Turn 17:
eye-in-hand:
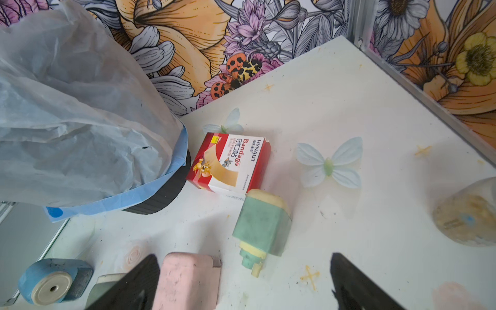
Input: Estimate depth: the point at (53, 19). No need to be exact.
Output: 170 mm.
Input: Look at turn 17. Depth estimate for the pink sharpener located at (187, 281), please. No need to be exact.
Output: 206 mm.
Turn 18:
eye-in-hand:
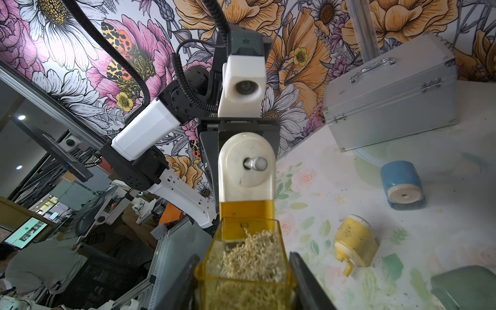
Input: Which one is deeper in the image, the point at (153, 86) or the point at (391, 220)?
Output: The point at (153, 86).
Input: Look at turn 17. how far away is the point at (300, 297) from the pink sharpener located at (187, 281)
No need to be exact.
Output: 144 mm.
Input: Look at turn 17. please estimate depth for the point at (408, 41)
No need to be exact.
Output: 331 mm.
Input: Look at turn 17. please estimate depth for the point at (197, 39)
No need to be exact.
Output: 366 mm.
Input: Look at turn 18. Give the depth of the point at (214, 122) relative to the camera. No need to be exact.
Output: 207 mm.
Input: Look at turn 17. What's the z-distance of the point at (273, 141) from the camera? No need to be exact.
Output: 341 mm.
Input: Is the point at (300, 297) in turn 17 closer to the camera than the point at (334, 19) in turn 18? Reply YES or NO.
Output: YES.
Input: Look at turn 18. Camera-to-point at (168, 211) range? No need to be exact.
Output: 1055 mm.
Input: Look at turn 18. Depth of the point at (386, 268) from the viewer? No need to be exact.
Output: 327 mm.
